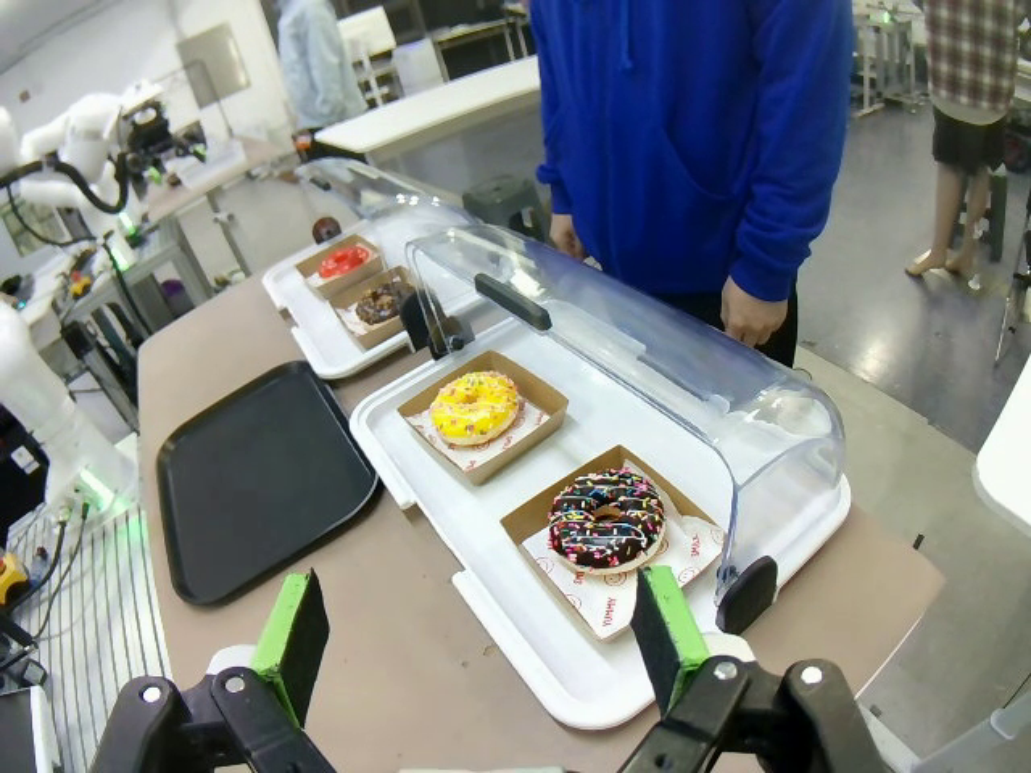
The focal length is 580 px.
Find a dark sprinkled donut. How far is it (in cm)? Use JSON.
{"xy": [608, 519], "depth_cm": 44.6}
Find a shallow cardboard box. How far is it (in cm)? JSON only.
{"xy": [546, 422], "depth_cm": 55.3}
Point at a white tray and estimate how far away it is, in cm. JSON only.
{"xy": [485, 601], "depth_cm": 43.1}
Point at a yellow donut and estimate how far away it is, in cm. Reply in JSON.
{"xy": [476, 408], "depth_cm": 58.3}
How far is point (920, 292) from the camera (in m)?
1.85
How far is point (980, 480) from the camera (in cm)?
41.2
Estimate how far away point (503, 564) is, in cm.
47.7
